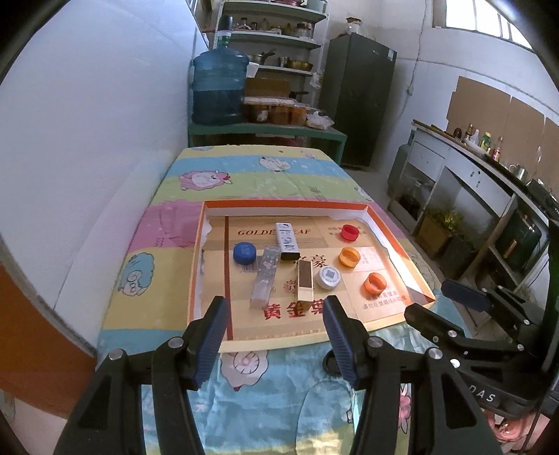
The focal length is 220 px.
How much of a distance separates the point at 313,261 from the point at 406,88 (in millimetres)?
2358

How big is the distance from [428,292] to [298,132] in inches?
37.43

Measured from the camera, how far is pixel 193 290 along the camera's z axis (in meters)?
0.206

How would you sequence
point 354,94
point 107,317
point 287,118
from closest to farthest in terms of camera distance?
point 107,317 < point 287,118 < point 354,94

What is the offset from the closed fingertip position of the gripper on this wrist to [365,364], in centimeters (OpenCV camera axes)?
(3.3, 1.0, -6.4)

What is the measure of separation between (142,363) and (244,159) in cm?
56.9

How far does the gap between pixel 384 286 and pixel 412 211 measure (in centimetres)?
140.8

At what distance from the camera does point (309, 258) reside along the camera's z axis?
0.952 feet

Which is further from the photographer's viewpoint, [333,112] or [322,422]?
[333,112]

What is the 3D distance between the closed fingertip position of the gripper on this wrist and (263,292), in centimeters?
9.4

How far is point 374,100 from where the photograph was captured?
1.635 metres

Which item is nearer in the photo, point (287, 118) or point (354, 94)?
point (287, 118)

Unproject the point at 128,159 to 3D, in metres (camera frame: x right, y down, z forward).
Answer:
(-0.246, -0.140, 0.271)

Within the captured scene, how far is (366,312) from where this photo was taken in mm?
239

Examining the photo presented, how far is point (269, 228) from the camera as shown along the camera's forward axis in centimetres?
33.5

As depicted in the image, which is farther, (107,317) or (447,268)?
(447,268)

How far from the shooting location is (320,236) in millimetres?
335

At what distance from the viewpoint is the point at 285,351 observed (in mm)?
196

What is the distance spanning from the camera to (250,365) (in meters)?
0.181

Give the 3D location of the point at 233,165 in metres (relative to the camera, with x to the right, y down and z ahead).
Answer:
(-0.112, -0.205, 0.522)

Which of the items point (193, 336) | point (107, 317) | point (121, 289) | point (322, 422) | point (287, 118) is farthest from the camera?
point (287, 118)

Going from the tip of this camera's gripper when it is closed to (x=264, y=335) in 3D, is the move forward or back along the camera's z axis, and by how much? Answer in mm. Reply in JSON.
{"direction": "forward", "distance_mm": 76}

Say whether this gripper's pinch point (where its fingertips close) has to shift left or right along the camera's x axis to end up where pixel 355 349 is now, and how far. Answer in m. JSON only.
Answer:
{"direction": "right", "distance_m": 0.031}

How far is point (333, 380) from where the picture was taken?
0.176 metres

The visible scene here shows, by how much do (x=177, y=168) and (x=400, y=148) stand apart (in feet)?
5.666

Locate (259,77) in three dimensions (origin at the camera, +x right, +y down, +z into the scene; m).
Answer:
(-0.171, -1.666, 1.657)

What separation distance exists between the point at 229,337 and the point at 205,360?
5.26 inches
